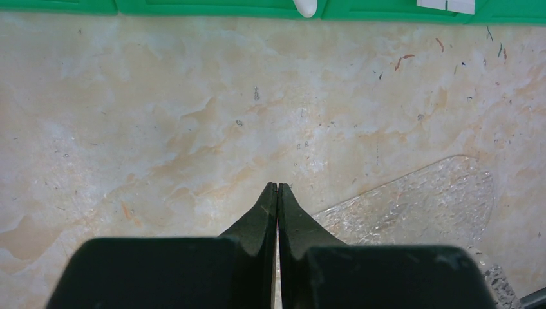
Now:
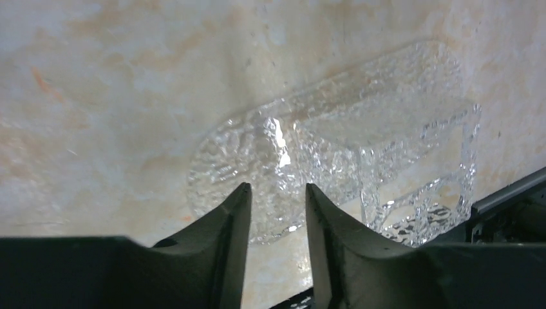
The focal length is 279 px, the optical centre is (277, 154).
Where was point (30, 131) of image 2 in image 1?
hidden
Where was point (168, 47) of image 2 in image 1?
[224, 180]
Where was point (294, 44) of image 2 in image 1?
[331, 169]
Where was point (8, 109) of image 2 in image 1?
[101, 232]
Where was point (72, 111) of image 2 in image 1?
[146, 232]
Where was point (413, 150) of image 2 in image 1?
hidden
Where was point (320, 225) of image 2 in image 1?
on the gripper
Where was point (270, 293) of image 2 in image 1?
out of view
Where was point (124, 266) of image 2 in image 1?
on the gripper
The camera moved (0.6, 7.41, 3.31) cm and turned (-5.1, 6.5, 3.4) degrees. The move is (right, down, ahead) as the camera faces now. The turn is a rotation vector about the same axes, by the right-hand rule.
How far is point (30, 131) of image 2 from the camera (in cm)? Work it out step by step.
Same point in image 1: hidden, so can't triangulate
Depth: about 16.4 cm
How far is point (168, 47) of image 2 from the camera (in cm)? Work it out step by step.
Same point in image 1: (224, 180)
Lens distortion: small
Corrected for the turn = (224, 180) rotated by (5.1, -6.5, -3.4) degrees = (192, 160)
Parallax in y = 160 - 47 = 113 px
Pixels from centre = 160 - 154 = 6 px
Depth = (focal length * move down - pixels from centre * move ahead) / parallax = (279 * 7.41 - 6 * 3.31) / 113 = (2067.39 - 19.86) / 113 = 2047.53 / 113 = 18.1 cm
